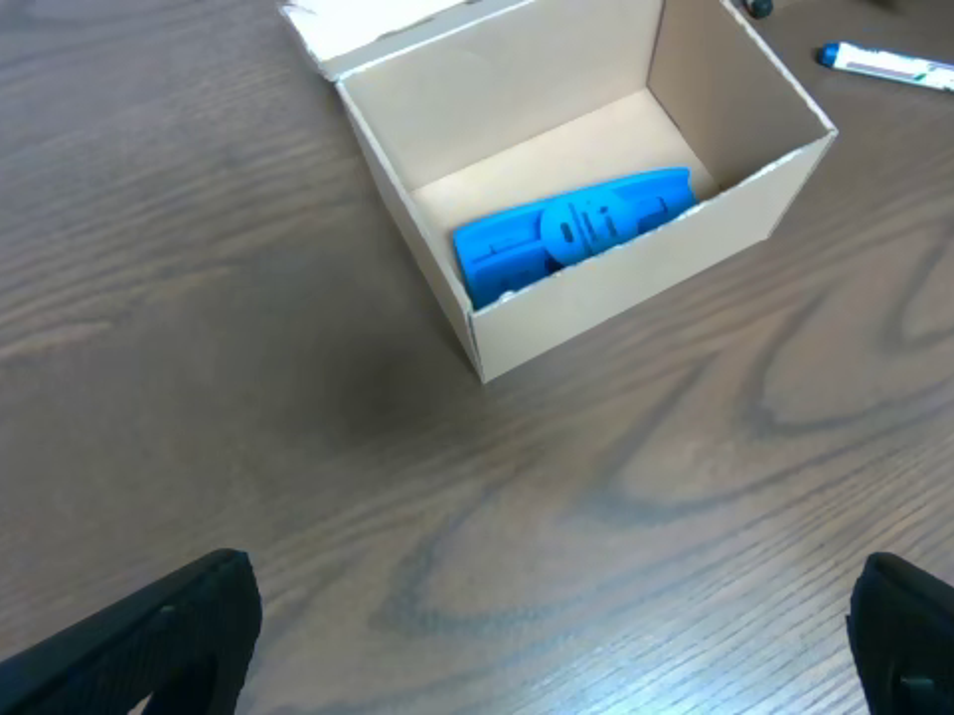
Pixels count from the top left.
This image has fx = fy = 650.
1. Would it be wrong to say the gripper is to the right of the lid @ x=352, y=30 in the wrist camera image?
No
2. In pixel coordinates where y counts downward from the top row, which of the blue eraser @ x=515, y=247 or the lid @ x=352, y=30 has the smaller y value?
The lid
